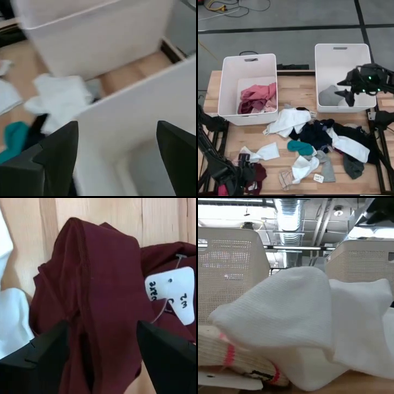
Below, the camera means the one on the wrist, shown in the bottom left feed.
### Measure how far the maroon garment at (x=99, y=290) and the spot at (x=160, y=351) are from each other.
It comes to 5.4 centimetres.

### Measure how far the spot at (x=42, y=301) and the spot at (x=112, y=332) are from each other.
It comes to 6.6 centimetres.

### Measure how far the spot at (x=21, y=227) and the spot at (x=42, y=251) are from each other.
It comes to 2.9 centimetres.

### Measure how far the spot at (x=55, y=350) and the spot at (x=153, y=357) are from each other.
It comes to 4.4 centimetres.

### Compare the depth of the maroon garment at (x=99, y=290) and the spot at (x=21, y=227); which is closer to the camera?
The maroon garment at (x=99, y=290) is nearer.

